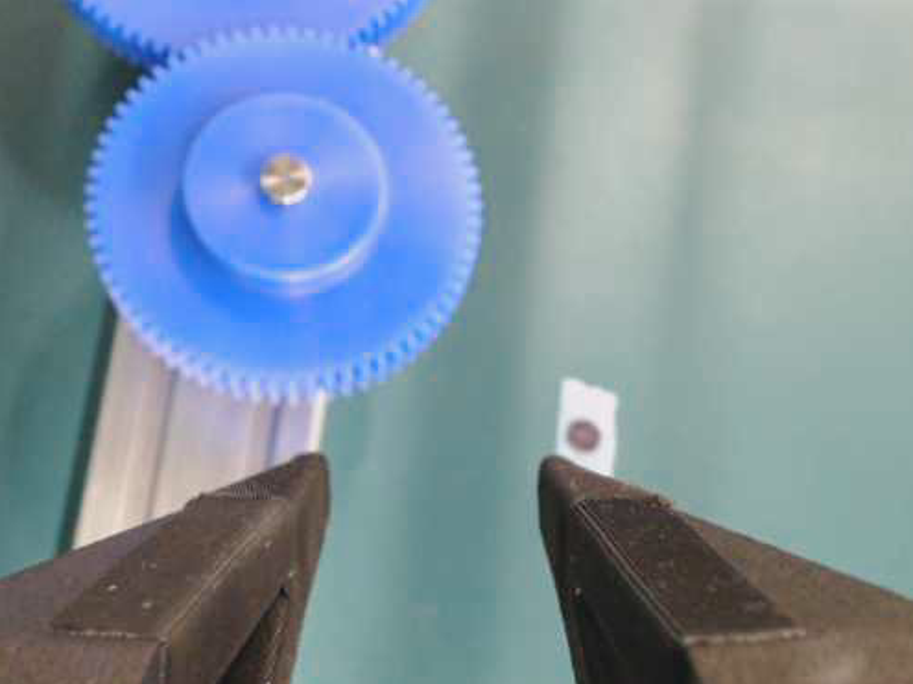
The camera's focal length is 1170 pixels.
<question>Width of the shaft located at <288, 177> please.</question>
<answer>1.2cm.</answer>
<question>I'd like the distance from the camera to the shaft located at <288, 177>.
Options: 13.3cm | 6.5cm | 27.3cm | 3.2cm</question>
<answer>27.3cm</answer>
